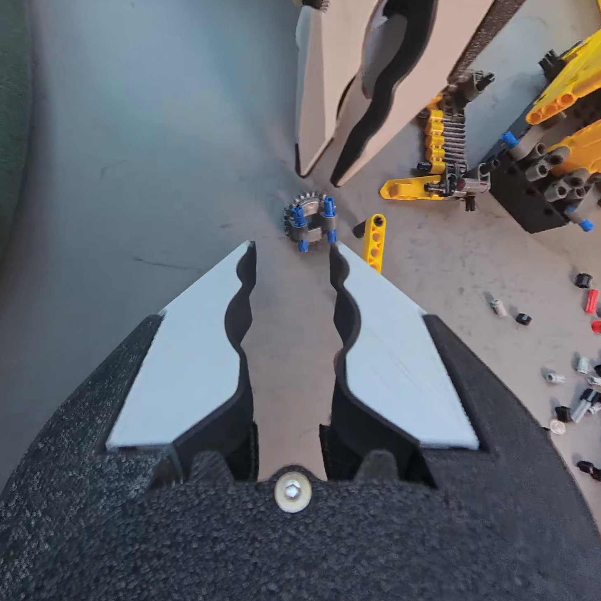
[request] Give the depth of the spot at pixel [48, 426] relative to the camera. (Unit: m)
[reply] 0.07 meters or so.
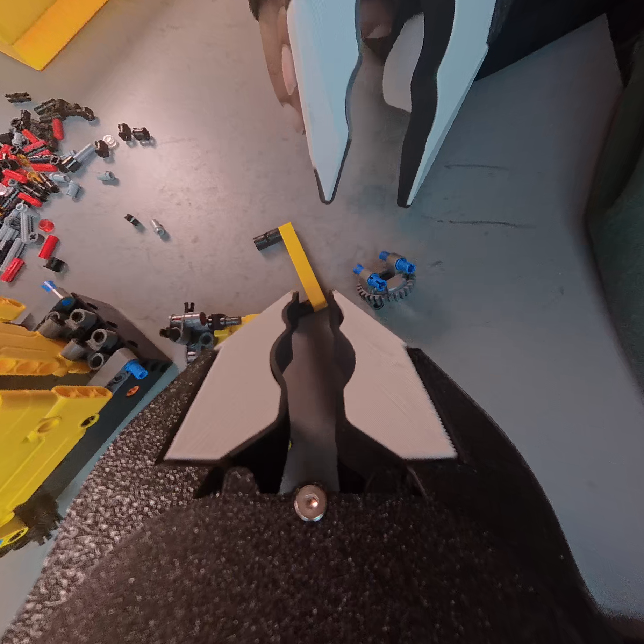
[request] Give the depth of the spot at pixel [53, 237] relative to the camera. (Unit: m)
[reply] 0.18 meters or so.
